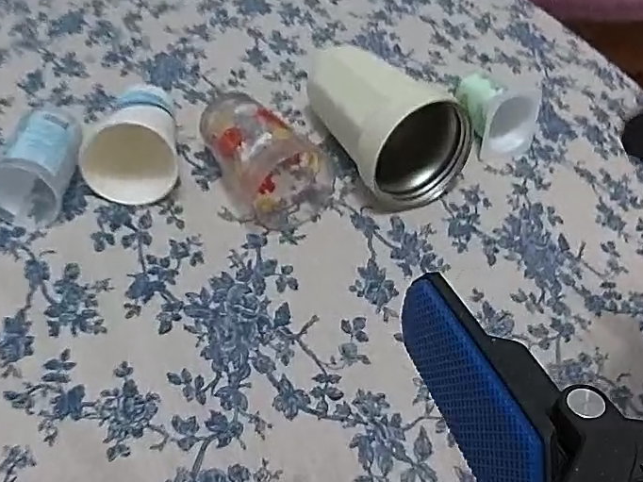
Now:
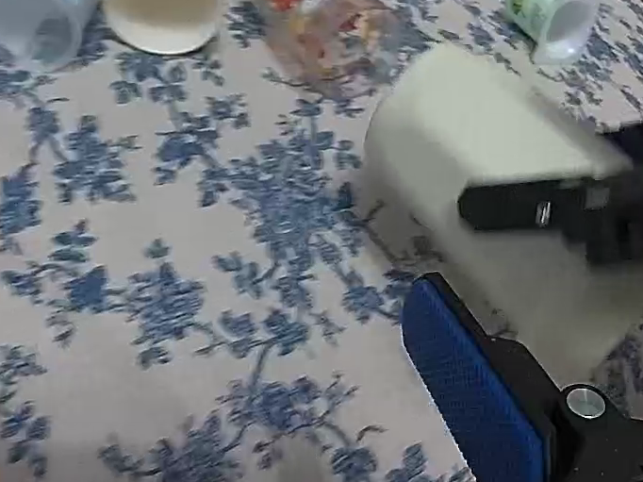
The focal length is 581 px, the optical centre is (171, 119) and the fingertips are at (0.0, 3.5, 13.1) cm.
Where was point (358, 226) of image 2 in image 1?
[292, 339]
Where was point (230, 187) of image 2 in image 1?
[184, 316]
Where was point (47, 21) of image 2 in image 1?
[37, 184]
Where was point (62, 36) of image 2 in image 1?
[50, 197]
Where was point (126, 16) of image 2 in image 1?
[101, 175]
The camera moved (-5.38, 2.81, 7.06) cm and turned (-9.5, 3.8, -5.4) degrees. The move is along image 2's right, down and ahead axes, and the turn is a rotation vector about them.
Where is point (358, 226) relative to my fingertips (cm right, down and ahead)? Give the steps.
Same point in image 1: (292, 339)
Lens distortion: significant, but it mostly cancels in the depth
Corrected for the turn = (292, 339) rotated by (9.5, -3.8, 5.4) degrees = (232, 241)
Disparity in x = 232 − 358 = -126 px
Pixels from centre = 232 − 171 = 61 px
Depth = (focal length × move right − pixels from centre × move ahead) ÷ disparity = (581 × (-5.38) − 61 × 7.06) ÷ (-126) = (-3125.78 − 430.66) ÷ (-126) = -3556.44 ÷ (-126) = 28.2 cm
Right of the camera ≈ 9.6 cm
Down from the camera ≈ 5.5 cm
Offset = (right, down, depth) − fingertips = (9.6, 5.5, 28.2) − (0.0, 3.5, 13.1) = (9.6, 2.0, 15.1) cm
If I closed now, would that point be between the fingertips? no
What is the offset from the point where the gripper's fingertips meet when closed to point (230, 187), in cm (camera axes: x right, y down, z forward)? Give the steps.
Same point in image 1: (184, 316)
Lens distortion: small
Corrected for the turn = (184, 316) rotated by (9.5, -3.8, 5.4) degrees = (132, 212)
Disparity in x = 132 − 230 = -98 px
Pixels from centre = 132 − 171 = -39 px
Depth = (focal length × move right − pixels from centre × move ahead) ÷ disparity = (581 × (-5.38) − (-39) × 7.06) ÷ (-98) = (-3125.78 − (-275.34)) ÷ (-98) = -2850.44 ÷ (-98) = 29.1 cm
Right of the camera = (x − centre x) × depth ÷ focal length = (230 − 171) × 29.1 ÷ 581 = 3.0 cm
Down from the camera = (y − centre y) × depth ÷ focal length = (187 − 119) × 29.1 ÷ 581 = 3.4 cm
Offset = (right, down, depth) − fingertips = (3.0, 3.4, 29.1) − (0.0, 3.5, 13.1) = (3.0, -0.1, 16.0) cm
If I closed now, would that point be between the fingertips? no
